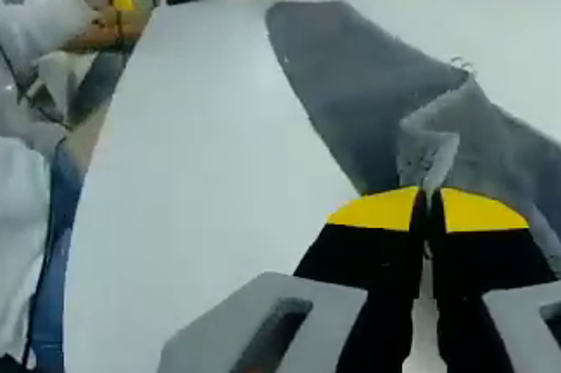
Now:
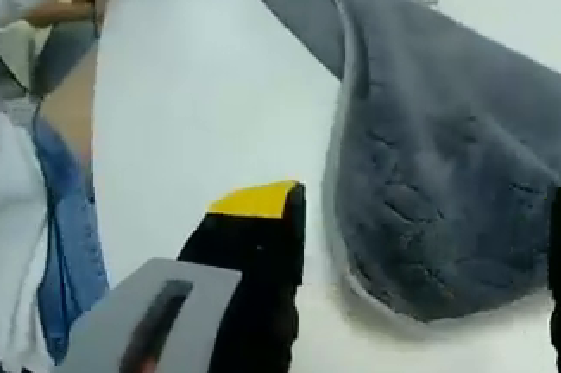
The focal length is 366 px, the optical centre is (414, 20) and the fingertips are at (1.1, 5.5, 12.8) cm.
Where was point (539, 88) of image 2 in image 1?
[560, 188]
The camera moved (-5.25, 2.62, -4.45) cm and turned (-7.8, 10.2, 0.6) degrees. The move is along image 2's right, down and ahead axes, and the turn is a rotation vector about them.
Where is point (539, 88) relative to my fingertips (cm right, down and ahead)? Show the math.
Match in image 1: (560, 188)
Lens distortion: too large to triangulate
Estimated depth ≈ 31.6 cm
Right of the camera ≈ 11.4 cm
Down from the camera ≈ 6.2 cm
From the fingertips = (right, down, depth) - fingertips = (11.4, 6.2, 31.6) - (1.1, 5.5, 12.8) = (10.3, 0.7, 18.8) cm
If I closed now, would that point be between the fingertips? no
